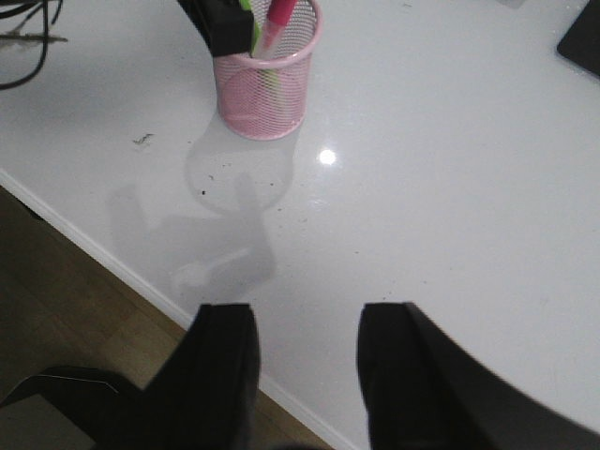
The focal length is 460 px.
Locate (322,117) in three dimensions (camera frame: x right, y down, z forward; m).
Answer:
(0.023, -0.090, 0.429)

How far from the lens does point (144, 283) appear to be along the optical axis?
13.86 inches

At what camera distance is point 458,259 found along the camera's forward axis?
37.9cm

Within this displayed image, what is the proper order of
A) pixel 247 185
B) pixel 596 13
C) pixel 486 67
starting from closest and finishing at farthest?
pixel 247 185
pixel 486 67
pixel 596 13

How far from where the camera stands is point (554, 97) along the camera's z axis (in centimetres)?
45.9

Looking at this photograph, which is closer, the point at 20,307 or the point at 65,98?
the point at 65,98

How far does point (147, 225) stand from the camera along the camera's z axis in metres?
0.371

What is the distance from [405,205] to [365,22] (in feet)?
0.697

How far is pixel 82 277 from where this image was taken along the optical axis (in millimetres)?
1043

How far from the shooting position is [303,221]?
38.2 cm

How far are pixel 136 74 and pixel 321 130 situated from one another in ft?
0.593

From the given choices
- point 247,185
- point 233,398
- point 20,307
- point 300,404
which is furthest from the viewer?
point 20,307

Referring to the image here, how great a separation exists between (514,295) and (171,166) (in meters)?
0.300

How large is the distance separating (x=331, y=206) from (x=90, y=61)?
0.265 m

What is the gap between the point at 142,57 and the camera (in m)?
0.443

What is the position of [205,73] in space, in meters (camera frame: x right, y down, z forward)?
(-0.087, -0.134, 0.440)

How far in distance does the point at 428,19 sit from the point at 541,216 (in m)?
0.238

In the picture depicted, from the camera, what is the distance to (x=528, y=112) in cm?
44.9

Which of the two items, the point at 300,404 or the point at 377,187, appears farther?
the point at 377,187

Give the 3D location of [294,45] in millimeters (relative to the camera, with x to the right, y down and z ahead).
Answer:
(-2, -135, 371)

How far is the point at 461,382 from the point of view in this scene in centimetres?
7.8

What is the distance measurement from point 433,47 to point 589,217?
0.720 ft
